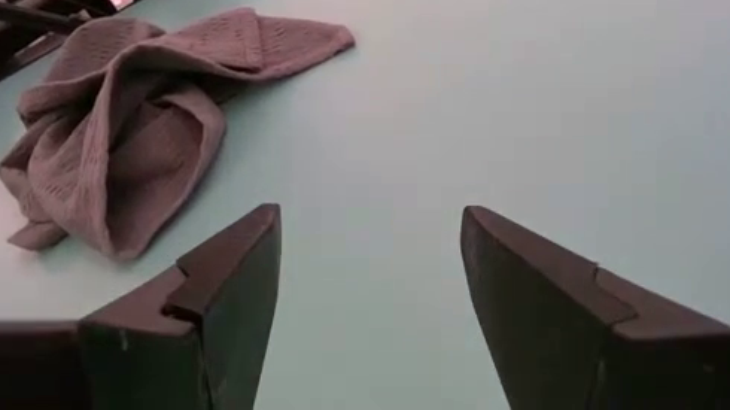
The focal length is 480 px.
Q1. Along the direction of approach, how far does the towel at <151, 130> lie ahead of the tips? In inches, please.
A1. 10.0 in

Q2. By how much, and which way, is the towel at <151, 130> off to the side of the gripper? In inches, please.
A2. left 5.7 in

